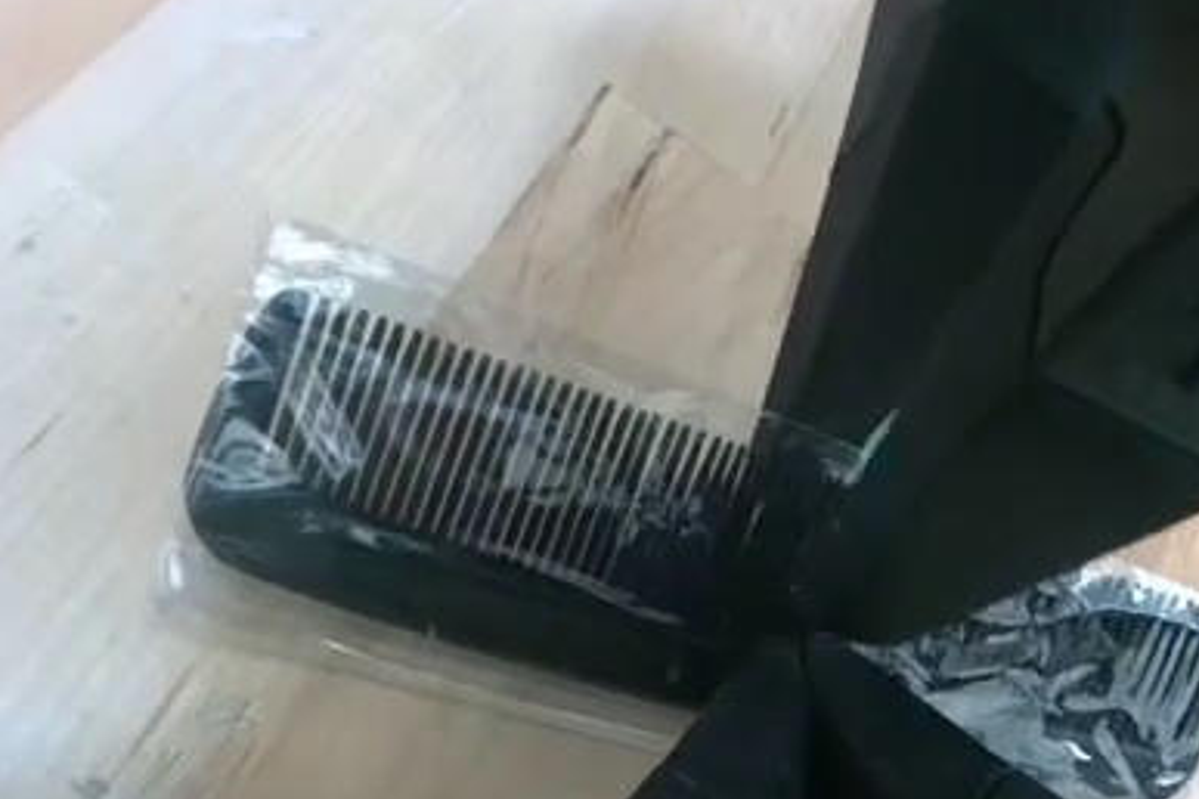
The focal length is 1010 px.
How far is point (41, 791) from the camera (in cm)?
8.2
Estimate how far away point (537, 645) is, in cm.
10.1
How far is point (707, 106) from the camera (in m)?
0.142
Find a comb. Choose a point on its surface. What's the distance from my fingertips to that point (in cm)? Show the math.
Where the fingertips would meet: pixel (815, 681), depth ≈ 11.0 cm
Comb: pixel (444, 490), depth ≈ 9.8 cm
Forward = object depth − fingertip depth = 9.8 − 11.0 = -1.2 cm
Right of the fingertips ≈ -3.7 cm
Down from the fingertips ≈ -2.0 cm
Distance = √(forward² + right² + down²) = √((-1.2)² + (-3.7)² + (-2.0)²) = 4.4 cm
